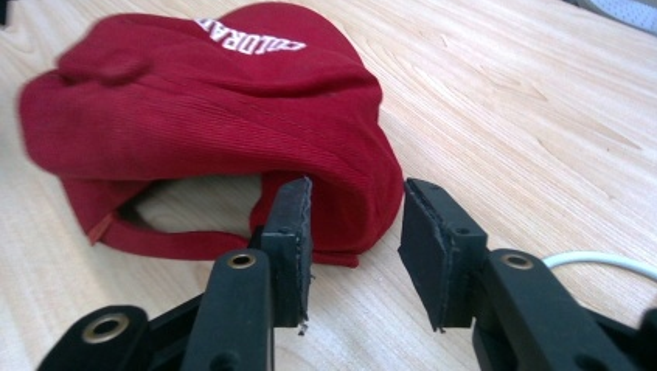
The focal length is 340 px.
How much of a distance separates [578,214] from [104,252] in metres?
0.274

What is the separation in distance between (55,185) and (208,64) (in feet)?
0.423

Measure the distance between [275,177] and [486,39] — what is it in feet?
0.930

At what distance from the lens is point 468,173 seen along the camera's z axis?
0.729ft

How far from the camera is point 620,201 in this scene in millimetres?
215

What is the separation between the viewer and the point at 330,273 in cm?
17.7

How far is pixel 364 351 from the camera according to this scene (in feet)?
0.509

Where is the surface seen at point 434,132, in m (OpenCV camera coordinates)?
(0.076, -0.038, 0.243)

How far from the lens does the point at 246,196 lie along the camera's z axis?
0.666ft

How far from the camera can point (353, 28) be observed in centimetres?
32.1

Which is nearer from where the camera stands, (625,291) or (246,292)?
(246,292)

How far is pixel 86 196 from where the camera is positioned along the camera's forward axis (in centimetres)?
17.7

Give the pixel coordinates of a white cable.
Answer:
[597,258]

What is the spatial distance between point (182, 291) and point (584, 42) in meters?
0.411

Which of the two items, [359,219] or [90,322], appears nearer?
[90,322]

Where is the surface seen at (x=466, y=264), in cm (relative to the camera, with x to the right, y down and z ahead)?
(3.1, 1.8, 7.5)

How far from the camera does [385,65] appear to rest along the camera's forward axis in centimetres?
28.9

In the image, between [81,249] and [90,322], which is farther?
[81,249]
